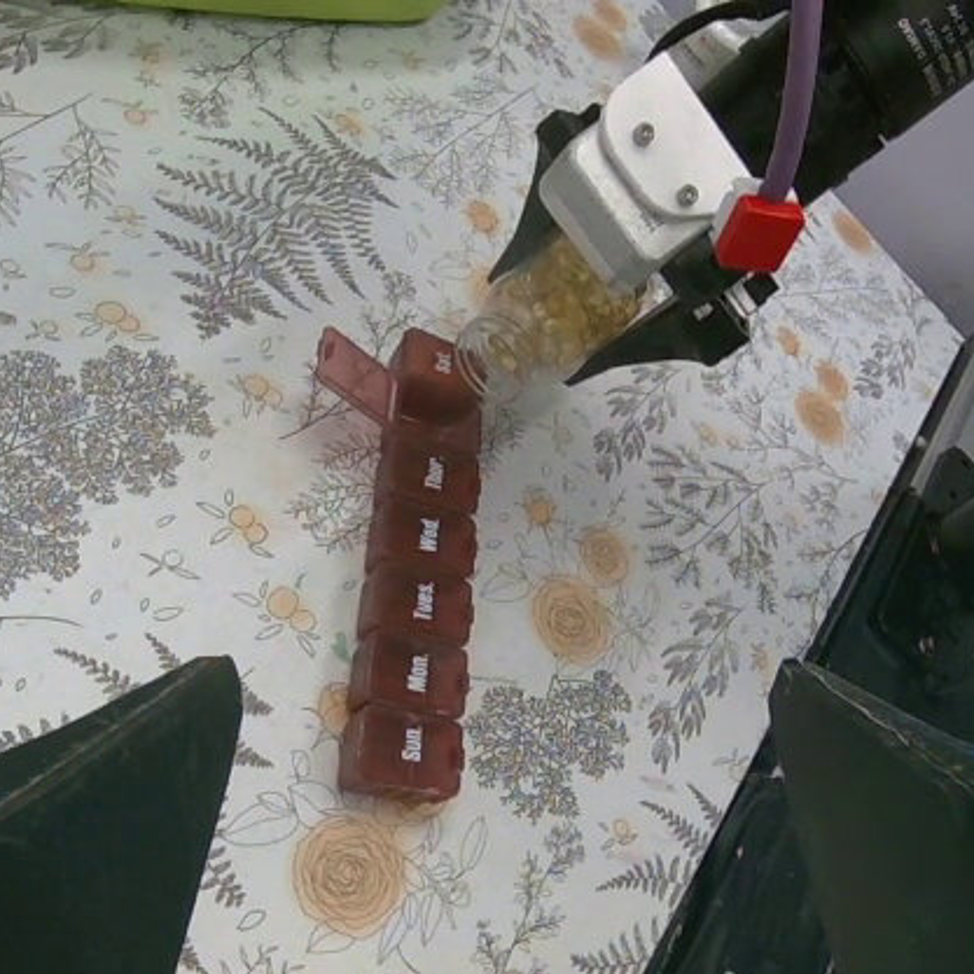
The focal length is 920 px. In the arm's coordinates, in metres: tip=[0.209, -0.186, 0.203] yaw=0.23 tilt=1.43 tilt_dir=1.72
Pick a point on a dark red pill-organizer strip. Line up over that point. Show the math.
Dark red pill-organizer strip: pixel (409, 676)
Spot straight below the gripper: (223, 880)
Gap right in the image ≈ 0.047 m
Gap up in the image ≈ 0.071 m
Image right, in the arm's axes = (cos(yaw), sin(yaw)) = (cos(0.23), sin(0.23)) = (0.974, 0.228)
Image up, in the arm's axes = (-sin(yaw), cos(yaw)) = (-0.228, 0.974)
Move = gap right × image right + gap up × image up = 0.047 × (0.974, 0.228) + 0.071 × (-0.228, 0.974) = (0.030, 0.080) m
New position = tip + move = (0.209, -0.186) + (0.030, 0.080) = (0.239, -0.106) m
Length of the move = √(0.030² + 0.080²) = 0.085 m
Already lined up (within 0.02 m)? 0.085 ≥ 0.02, so no
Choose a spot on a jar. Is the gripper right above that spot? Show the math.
Jar: pixel (550, 314)
Spot straight below the gripper: (223, 880)
Gap right in the image ≈ 0.072 m
Gap up in the image ≈ 0.209 m
Image right, in the arm's axes = (cos(yaw), sin(yaw)) = (cos(0.23), sin(0.23)) = (0.974, 0.228)
Image up, in the arm's axes = (-sin(yaw), cos(yaw)) = (-0.228, 0.974)
Move = gap right × image right + gap up × image up = 0.072 × (0.974, 0.228) + 0.209 × (-0.228, 0.974) = (0.022, 0.220) m
New position = tip + move = (0.209, -0.186) + (0.022, 0.220) = (0.231, 0.034) m
Length of the move = √(0.022² + 0.220²) = 0.221 m
Lined up (within 0.02 m)? 0.221 ≥ 0.02, so no
